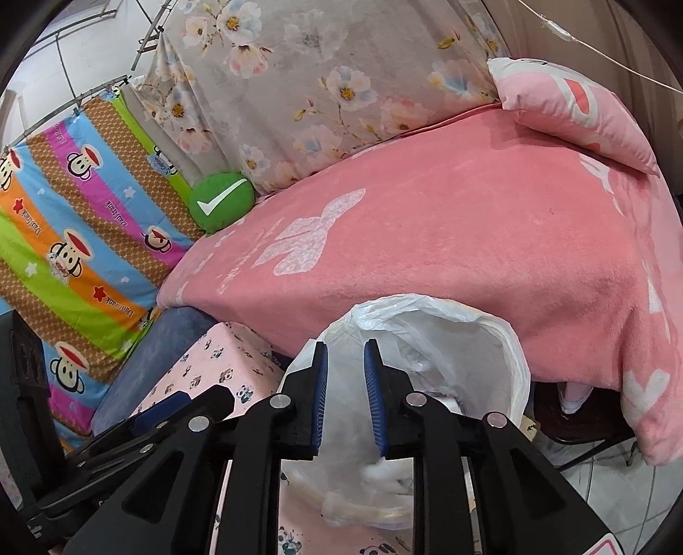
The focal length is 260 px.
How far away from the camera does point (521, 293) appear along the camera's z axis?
223mm

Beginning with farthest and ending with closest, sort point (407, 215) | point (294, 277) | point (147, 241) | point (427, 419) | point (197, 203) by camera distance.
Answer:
point (197, 203) → point (147, 241) → point (294, 277) → point (407, 215) → point (427, 419)

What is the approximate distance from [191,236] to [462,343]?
51.49 inches

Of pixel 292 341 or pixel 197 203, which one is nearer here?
pixel 292 341

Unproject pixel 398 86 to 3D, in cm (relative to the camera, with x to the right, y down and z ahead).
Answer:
(16.8, -61.4, 62.2)

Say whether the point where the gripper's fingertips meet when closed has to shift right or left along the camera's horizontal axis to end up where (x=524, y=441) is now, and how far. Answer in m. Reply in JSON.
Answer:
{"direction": "right", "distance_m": 0.053}

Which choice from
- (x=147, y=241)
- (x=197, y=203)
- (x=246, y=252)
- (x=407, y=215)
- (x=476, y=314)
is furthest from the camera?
(x=197, y=203)

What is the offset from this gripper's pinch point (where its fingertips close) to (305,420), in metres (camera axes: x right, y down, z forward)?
(-0.013, 0.006, -0.053)

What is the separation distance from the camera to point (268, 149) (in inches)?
38.74

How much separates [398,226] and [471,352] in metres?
0.209

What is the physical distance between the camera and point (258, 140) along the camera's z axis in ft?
3.123

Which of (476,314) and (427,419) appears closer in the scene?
(427,419)

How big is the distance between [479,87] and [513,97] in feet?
1.276

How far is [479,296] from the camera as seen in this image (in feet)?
0.823

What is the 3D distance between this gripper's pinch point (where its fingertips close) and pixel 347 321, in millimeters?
192

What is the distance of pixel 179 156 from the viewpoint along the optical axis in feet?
3.405

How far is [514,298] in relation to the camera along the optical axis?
0.230 m

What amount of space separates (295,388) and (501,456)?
0.073 metres

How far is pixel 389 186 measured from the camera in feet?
1.660

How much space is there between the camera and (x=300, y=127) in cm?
85.4

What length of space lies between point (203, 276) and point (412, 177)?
67.1 centimetres

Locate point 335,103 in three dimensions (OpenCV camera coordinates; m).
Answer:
(-0.025, -0.622, 0.739)

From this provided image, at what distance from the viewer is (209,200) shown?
1.137 meters

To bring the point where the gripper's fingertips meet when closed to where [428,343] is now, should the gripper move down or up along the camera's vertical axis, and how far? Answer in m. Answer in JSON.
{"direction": "down", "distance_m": 0.034}

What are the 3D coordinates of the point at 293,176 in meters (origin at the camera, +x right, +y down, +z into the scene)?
(-0.221, -0.497, 1.100)

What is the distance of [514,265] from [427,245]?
0.382 feet

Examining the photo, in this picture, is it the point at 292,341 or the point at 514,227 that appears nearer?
the point at 514,227
